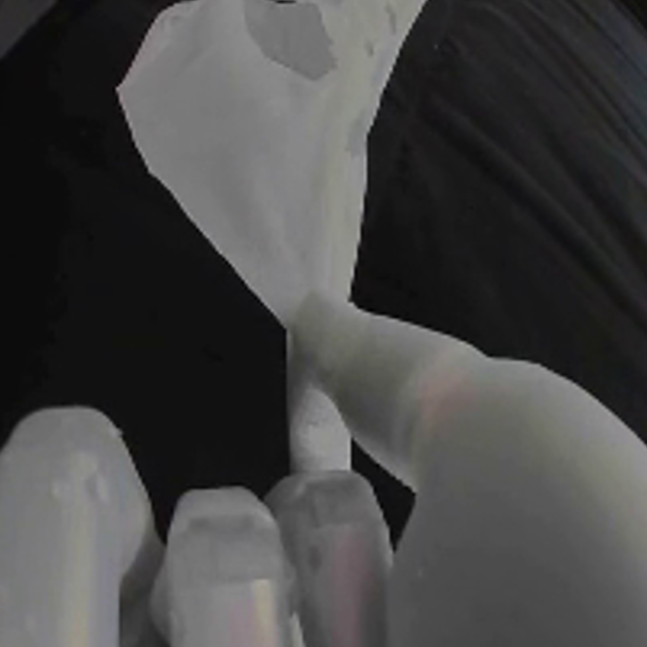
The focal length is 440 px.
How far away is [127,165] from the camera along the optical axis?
57.2cm

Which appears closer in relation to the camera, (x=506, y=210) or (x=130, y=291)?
(x=130, y=291)

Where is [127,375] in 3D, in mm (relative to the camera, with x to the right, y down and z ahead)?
(-230, 39, 489)

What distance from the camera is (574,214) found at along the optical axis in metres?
0.93

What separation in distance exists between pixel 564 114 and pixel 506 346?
0.69 metres

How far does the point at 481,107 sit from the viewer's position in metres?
0.93

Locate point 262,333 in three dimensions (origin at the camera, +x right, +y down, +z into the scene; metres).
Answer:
(-0.077, 0.009, 0.558)

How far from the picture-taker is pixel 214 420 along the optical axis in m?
0.50

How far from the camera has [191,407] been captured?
19.72 inches

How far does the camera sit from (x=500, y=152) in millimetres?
898

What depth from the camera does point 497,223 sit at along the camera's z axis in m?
0.82

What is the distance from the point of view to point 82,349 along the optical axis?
481 mm

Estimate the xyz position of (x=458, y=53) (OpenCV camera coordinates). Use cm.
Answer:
(29.7, -53.5, 96.8)

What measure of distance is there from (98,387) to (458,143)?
744mm

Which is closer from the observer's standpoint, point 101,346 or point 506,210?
point 101,346

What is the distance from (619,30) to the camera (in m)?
1.53

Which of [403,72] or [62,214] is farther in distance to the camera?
[403,72]

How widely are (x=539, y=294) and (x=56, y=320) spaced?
31.88 inches

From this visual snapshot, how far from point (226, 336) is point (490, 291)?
0.48 m

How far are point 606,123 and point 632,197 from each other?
8.76 inches

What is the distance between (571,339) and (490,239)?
238 millimetres
